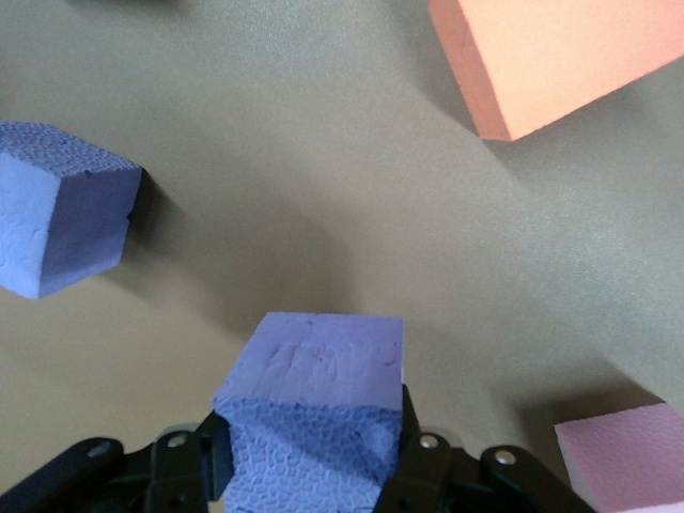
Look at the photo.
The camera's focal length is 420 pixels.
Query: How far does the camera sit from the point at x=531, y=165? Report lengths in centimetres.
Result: 19.4 cm.
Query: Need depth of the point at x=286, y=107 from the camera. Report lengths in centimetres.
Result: 20.0 cm.
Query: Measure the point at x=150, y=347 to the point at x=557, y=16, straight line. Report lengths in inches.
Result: 10.1 in.
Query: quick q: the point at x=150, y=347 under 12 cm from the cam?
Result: No.
